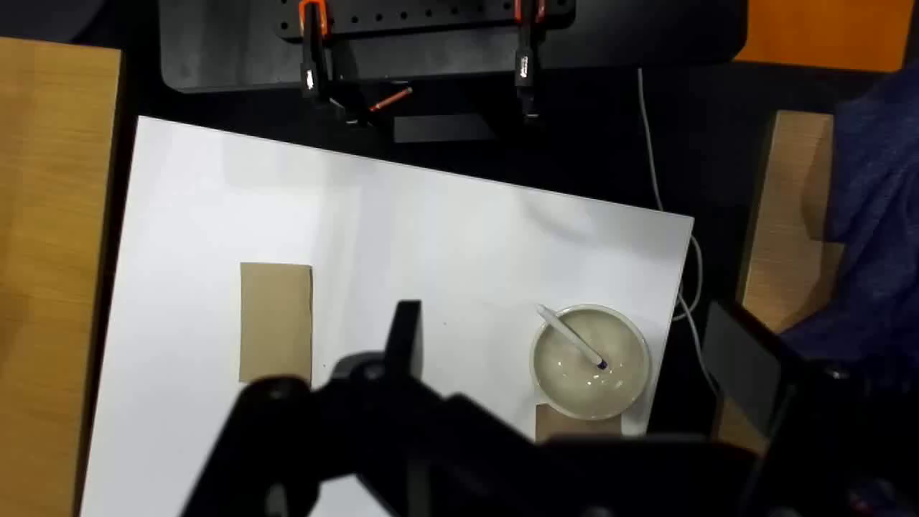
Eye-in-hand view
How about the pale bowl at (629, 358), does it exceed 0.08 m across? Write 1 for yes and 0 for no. 1
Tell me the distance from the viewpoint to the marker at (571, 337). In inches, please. It's roughly 24.4 in from the lens.
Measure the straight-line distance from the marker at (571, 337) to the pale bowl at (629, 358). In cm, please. The distance is about 7.0 cm.
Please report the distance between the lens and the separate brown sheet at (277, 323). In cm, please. About 70.0 cm.
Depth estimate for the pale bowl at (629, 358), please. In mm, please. The pale bowl at (629, 358) sits about 612 mm away.
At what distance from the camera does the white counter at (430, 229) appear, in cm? It's about 66.7 cm away.
